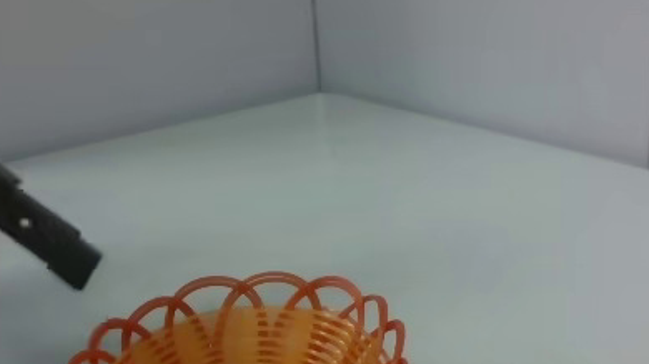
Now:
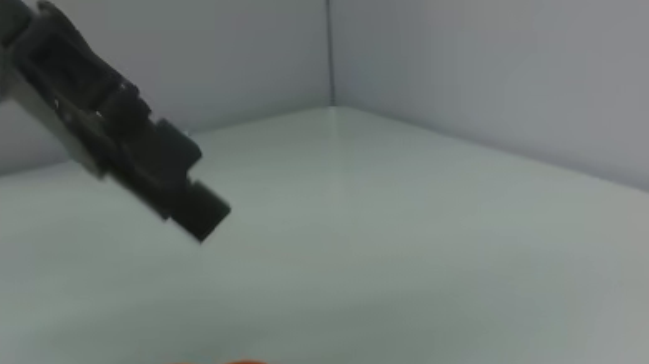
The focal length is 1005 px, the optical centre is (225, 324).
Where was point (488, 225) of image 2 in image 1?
[480, 202]
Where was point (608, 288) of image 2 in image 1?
[600, 257]
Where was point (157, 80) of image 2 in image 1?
[146, 70]
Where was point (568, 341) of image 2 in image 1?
[563, 307]
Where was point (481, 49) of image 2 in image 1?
[468, 32]
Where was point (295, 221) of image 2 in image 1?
[289, 203]
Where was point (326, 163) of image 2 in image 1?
[317, 148]
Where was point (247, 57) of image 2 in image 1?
[235, 46]
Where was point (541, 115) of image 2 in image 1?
[529, 96]
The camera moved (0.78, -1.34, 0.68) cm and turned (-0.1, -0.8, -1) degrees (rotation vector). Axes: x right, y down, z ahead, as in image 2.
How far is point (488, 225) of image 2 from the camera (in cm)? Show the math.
Same point in image 1: (480, 202)
Lens distortion: small
With the camera's turn undone = (480, 202) rotated by (0.1, 0.8, 1) degrees = (497, 204)
Disparity in y = 204 - 225 = -21 px
Pixels from centre = 204 - 324 = -120 px
Depth = (focal length × move down - pixels from centre × move ahead) / disparity = (1005 × (-1.34) - (-120) × 0.68) / (-21) = (-1346.7 - (-81.6)) / (-21) = -1265.1 / (-21) = 60.2 cm
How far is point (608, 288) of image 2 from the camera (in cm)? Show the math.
Same point in image 1: (600, 257)
Lens distortion: small
With the camera's turn undone = (600, 257) rotated by (0.1, 0.8, 1) degrees = (617, 262)
Disparity in y = 262 - 288 = -26 px
Pixels from centre = 262 - 324 = -62 px
Depth = (focal length × move down - pixels from centre × move ahead) / disparity = (1005 × (-1.34) - (-62) × 0.68) / (-26) = (-1346.7 - (-42.16)) / (-26) = -1304.54 / (-26) = 50.2 cm
